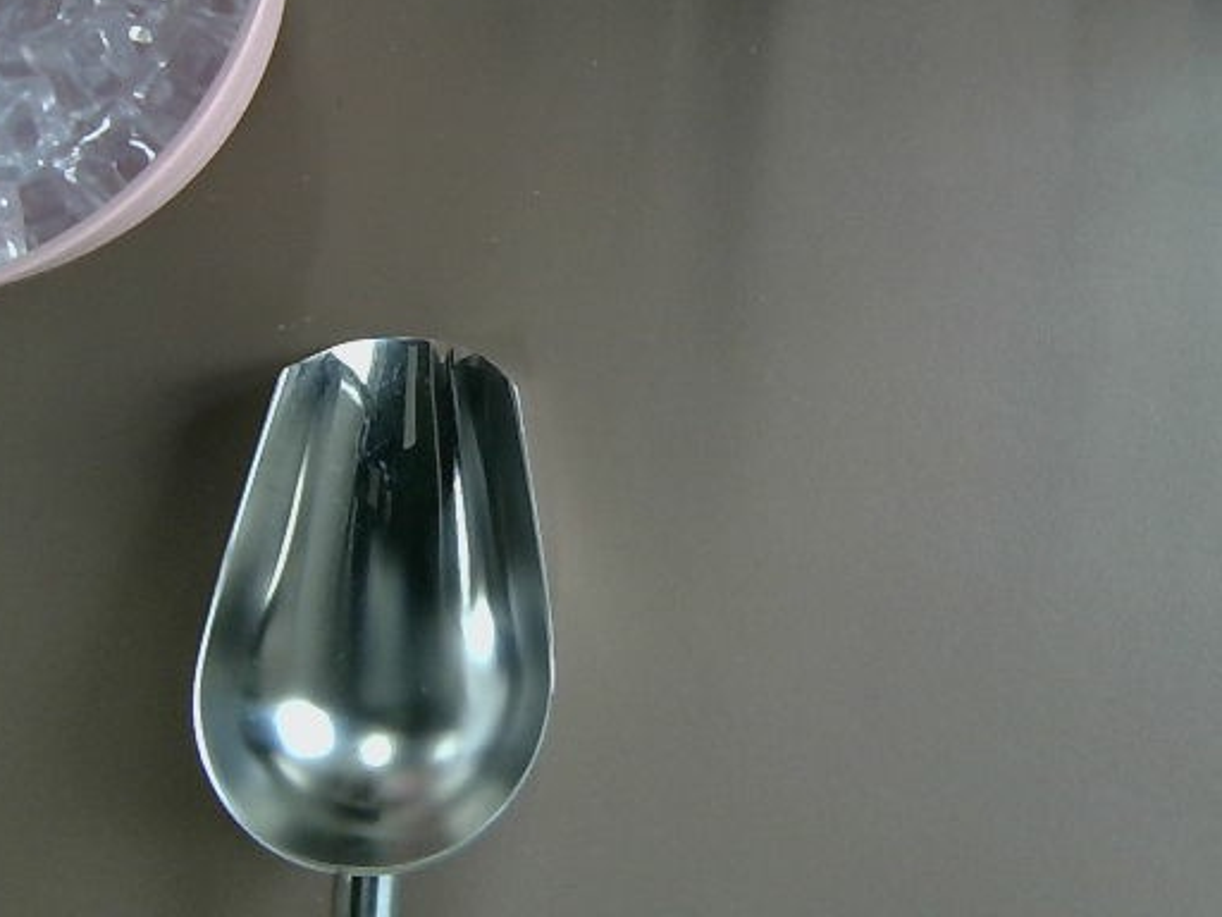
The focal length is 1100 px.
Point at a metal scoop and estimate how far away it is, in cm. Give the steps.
Position in the image: (373, 667)
Opposite edges: (327, 870), (456, 354)
Size in pixels = sqrt((456 - 327)**2 + (870 - 354)**2) = 532 px
Physical size ~ 14.4 cm
Distance = focal length * physical size / size in pixels = 1100 * 14.4 / 532 = 29.8 cm
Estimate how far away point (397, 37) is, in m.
0.343
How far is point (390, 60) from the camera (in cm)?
34.3
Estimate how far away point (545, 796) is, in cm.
33.9
